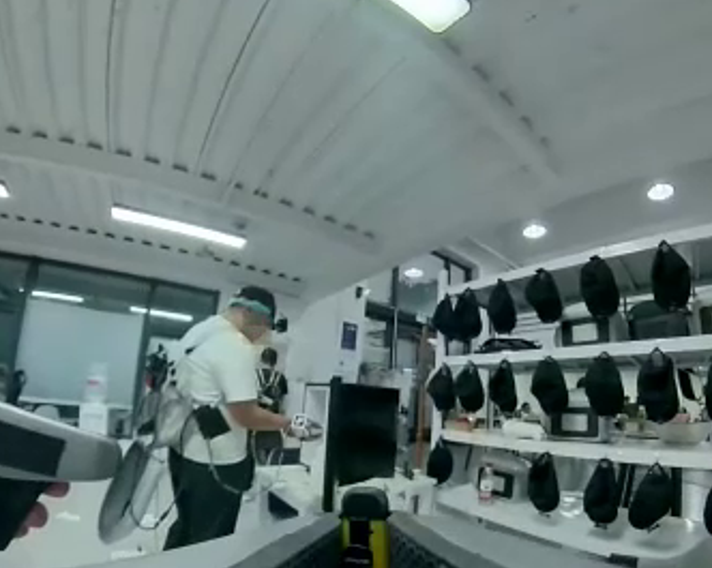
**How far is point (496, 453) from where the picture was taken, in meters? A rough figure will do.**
roughly 1.54 m

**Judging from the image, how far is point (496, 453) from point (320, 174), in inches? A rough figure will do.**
roughly 93 in

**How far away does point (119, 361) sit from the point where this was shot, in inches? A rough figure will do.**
roughly 145 in

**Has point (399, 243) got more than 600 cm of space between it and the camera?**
no

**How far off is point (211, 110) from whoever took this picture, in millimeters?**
roughly 2027 mm

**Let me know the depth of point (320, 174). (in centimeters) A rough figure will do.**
roughly 264 cm

